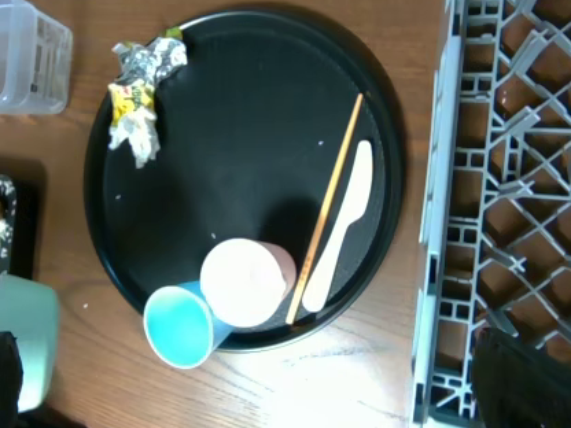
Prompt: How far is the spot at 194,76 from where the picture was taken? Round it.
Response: About 49 cm.

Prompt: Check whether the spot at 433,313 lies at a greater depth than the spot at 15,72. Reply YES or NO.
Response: NO.

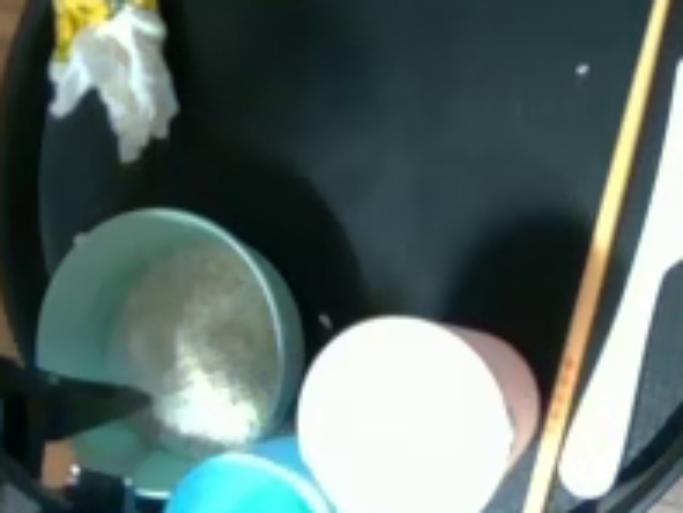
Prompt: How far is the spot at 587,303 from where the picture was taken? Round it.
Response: About 44 cm.

